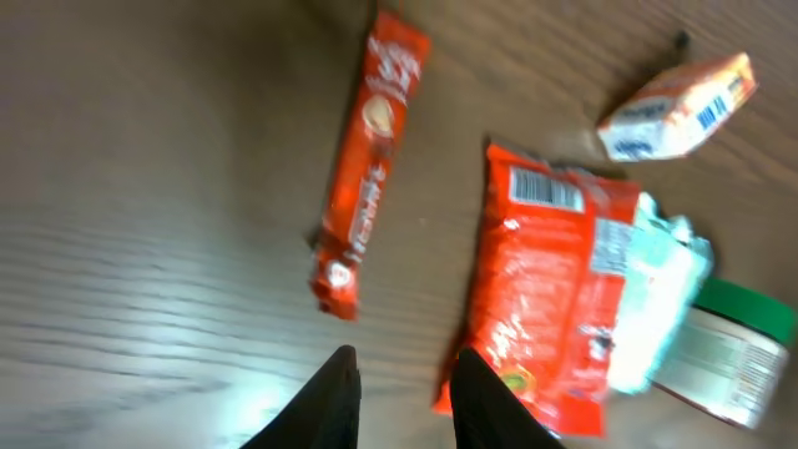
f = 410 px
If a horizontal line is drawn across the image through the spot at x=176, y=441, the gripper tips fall above it.
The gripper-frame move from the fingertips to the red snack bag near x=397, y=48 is 0.2 centimetres left, 6.3 centimetres up and 15.0 centimetres forward.
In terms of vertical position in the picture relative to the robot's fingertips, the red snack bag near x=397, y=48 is further up.
